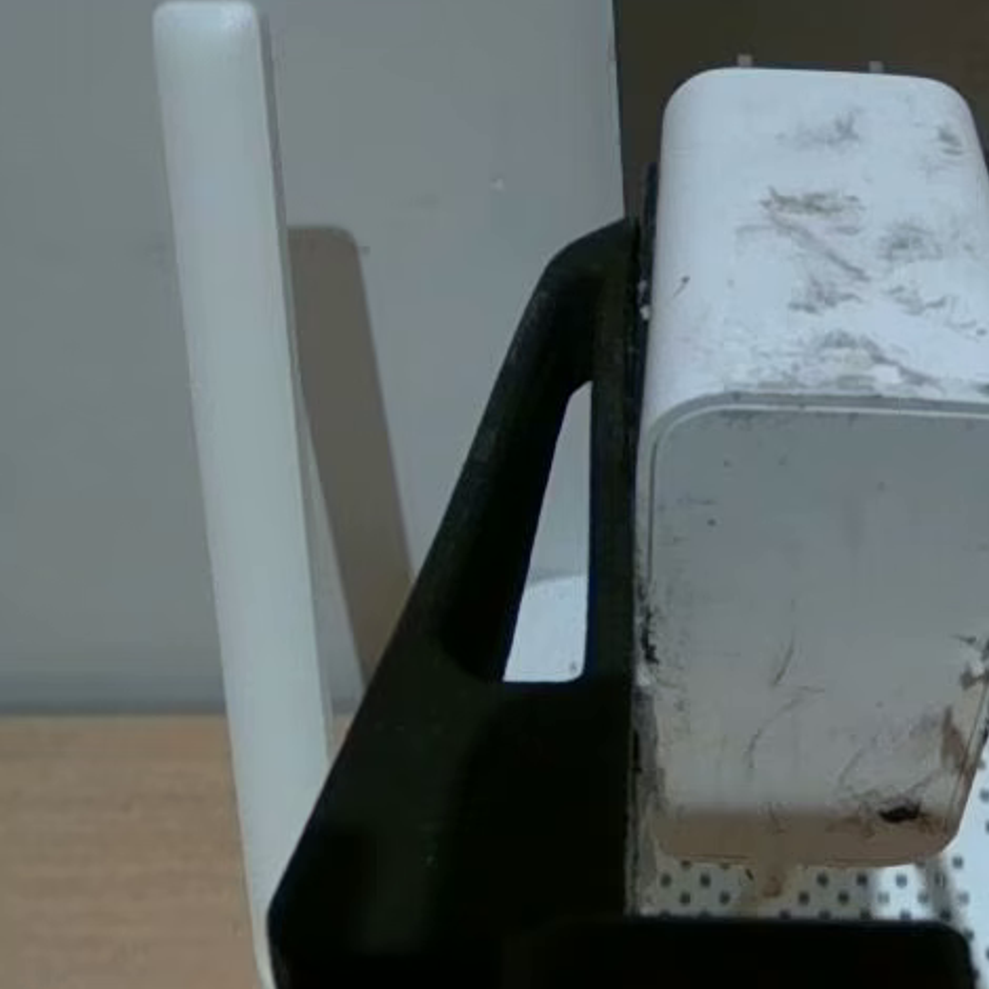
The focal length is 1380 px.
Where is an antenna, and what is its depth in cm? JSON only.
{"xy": [264, 510], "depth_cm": 17.8}
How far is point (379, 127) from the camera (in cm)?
20.7
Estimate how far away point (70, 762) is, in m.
0.277
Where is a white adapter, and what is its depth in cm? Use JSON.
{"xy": [853, 436], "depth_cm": 8.6}
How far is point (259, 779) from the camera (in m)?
0.188
